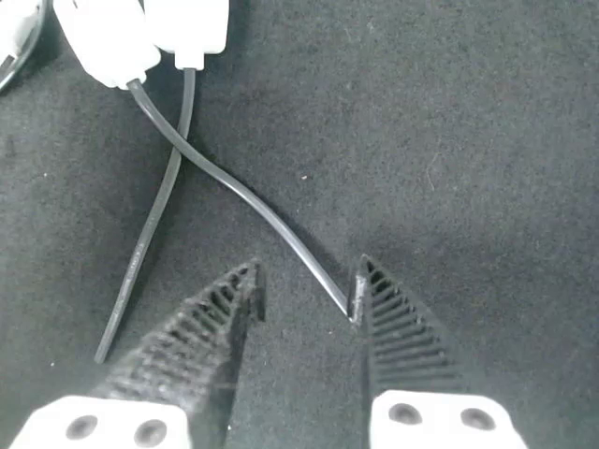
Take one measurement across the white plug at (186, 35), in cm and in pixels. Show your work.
Actual span ≈ 2.9 cm
Edge pixels: (152, 35), (226, 35)
Span in the image = 226 - 152 = 74 px
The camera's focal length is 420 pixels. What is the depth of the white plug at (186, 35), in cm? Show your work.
Distance = focal length · actual span / span in the image = 420 · 2.9 / 74 = 16.5 cm
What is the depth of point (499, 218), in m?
0.165
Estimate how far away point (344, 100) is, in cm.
17.3
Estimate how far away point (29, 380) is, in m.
0.183
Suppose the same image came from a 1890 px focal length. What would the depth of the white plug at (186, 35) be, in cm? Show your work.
Distance = focal length · actual span / span in the image = 1890 · 2.9 / 74 = 74.1 cm
